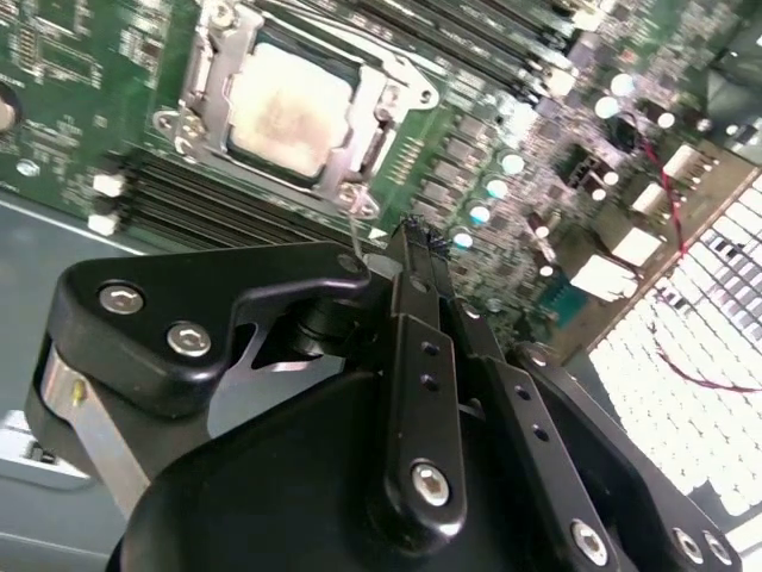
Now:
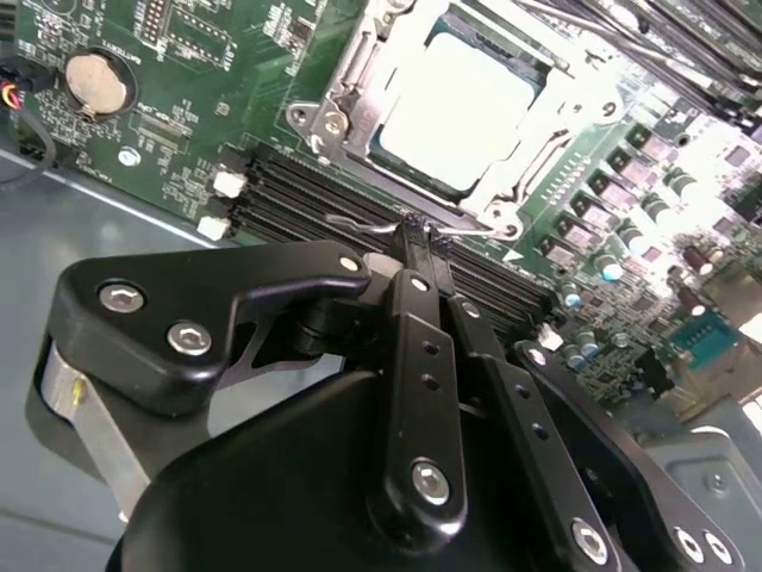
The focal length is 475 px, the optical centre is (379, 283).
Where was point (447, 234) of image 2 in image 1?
[314, 217]
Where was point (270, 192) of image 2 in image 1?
[152, 190]
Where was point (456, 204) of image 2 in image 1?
[311, 189]
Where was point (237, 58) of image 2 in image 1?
[104, 77]
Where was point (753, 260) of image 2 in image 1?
[590, 222]
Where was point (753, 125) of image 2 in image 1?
[538, 101]
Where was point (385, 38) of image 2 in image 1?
[218, 51]
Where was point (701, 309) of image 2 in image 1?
[550, 269]
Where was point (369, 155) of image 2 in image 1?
[228, 152]
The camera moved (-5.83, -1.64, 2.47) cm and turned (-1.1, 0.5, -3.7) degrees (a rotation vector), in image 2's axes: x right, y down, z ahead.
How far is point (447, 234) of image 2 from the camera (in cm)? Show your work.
In image 1: (314, 217)
Lens distortion: small
With the camera's turn undone = (314, 217) rotated by (1.1, -0.5, 3.7) degrees = (314, 203)
Disparity in x = 314 - 447 = -133 px
Pixels from centre = 314 - 379 = -65 px
Depth = (focal length · move right - pixels from centre · move ahead) / disparity = (475 · (-5.83) - (-65) · 2.47) / (-133) = (-2769.25 - (-160.55)) / (-133) = -2608.7 / (-133) = 19.6 cm
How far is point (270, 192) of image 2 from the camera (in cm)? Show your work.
In image 1: (152, 190)
Lens distortion: small
With the camera's turn undone = (152, 190) rotated by (1.1, -0.5, 3.7) degrees = (153, 165)
Disparity in x = 153 - 270 = -117 px
Pixels from centre = 153 - 379 = -226 px
Depth = (focal length · move right - pixels from centre · move ahead) / disparity = (475 · (-5.83) - (-226) · 2.47) / (-117) = (-2769.25 - (-558.22)) / (-117) = -2211.03 / (-117) = 18.9 cm
